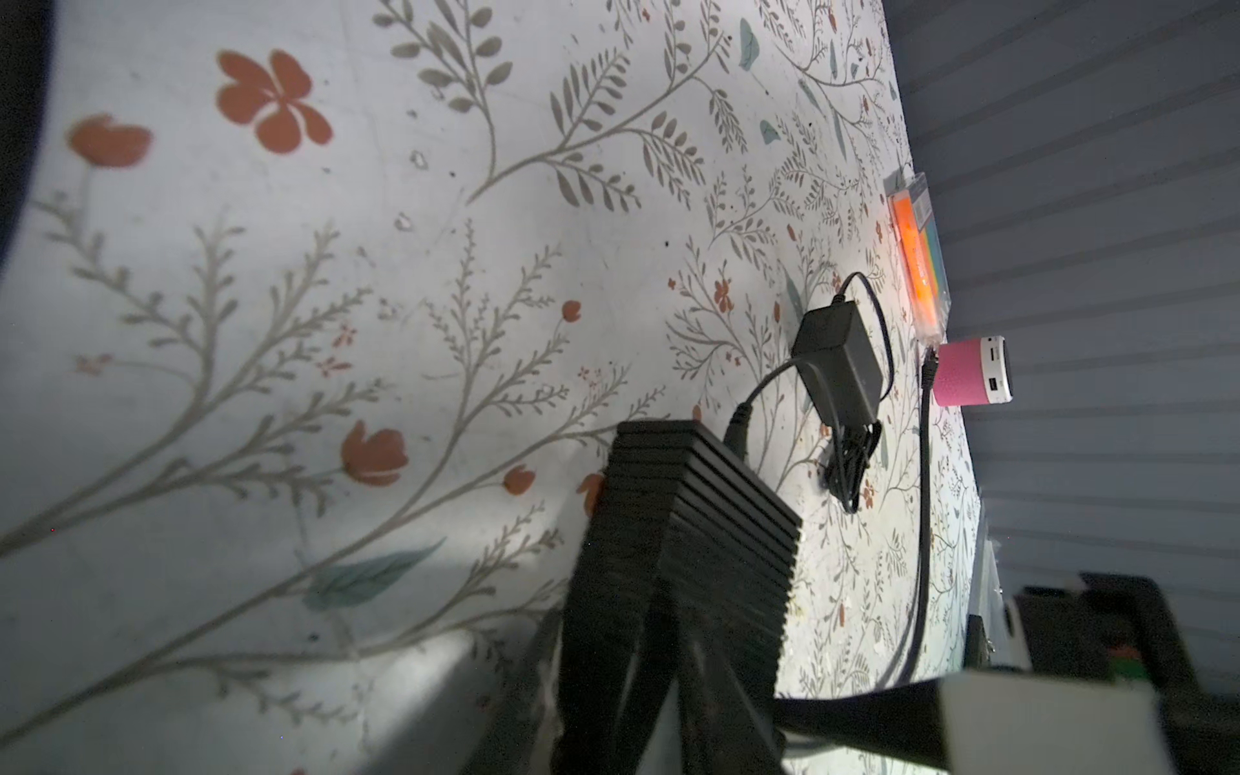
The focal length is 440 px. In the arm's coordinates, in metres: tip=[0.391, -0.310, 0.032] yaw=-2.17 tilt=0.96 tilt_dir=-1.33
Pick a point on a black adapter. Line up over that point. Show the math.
Black adapter: at (833, 353)
Spot straight below the gripper: (616, 639)
Error right in the picture ≈ 0.137 m
Error up in the picture ≈ 0.084 m
Picture right, in the arm's axes = (cos(yaw), sin(yaw)) = (cos(-2.17), sin(-2.17)) = (-0.564, -0.826)
Picture up, in the arm's axes = (-sin(yaw), cos(yaw)) = (0.826, -0.564)
Move = error right × picture right + error up × picture up = 0.137 × (-0.564, -0.826) + 0.084 × (0.826, -0.564) = (-0.008, -0.161) m
Goal = tip + move = (0.391, -0.310) + (-0.008, -0.161) = (0.383, -0.471) m
Distance to move = √((-0.008)² + (-0.161)²) = 0.161 m
Lined up before moving (within 0.02 m)? 0.161 ≥ 0.02, so no
